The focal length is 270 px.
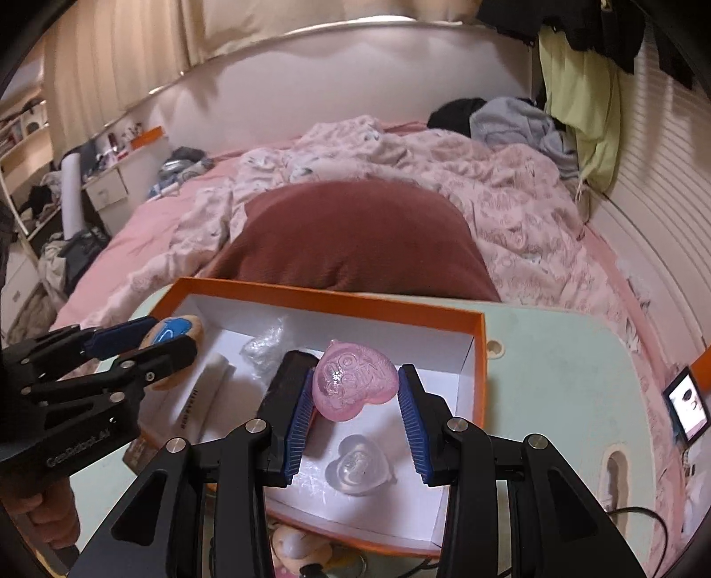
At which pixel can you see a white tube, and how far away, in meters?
[207,383], 0.189 meters

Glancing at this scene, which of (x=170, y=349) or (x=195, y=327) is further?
(x=195, y=327)

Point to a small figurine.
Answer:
(298, 547)

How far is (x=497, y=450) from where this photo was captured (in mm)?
66

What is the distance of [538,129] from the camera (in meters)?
0.631

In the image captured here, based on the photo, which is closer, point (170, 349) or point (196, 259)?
point (170, 349)

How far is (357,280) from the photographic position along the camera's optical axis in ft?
0.824

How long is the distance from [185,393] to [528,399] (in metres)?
0.276

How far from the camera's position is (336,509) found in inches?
5.13

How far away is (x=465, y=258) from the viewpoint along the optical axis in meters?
0.254

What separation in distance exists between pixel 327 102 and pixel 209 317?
1153 millimetres

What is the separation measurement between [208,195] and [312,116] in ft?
2.451

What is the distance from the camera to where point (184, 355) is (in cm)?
12.6

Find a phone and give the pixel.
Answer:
(687, 409)

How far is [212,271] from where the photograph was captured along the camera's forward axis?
30.8 centimetres

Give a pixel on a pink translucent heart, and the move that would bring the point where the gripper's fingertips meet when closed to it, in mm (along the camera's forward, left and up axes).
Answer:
(353, 383), offset (-19, 2, 3)

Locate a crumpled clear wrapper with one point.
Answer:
(265, 347)

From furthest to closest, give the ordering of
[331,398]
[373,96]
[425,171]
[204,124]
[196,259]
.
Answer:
[204,124], [373,96], [425,171], [196,259], [331,398]

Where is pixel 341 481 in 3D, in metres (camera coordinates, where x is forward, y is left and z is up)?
(0.144, 0.008, -0.111)

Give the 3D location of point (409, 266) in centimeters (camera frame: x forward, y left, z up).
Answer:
(24.3, -5.0, 3.2)

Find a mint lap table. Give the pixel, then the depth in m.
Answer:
(556, 356), 0.181 m

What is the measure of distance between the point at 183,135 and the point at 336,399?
5.356 feet

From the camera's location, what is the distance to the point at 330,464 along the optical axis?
152mm
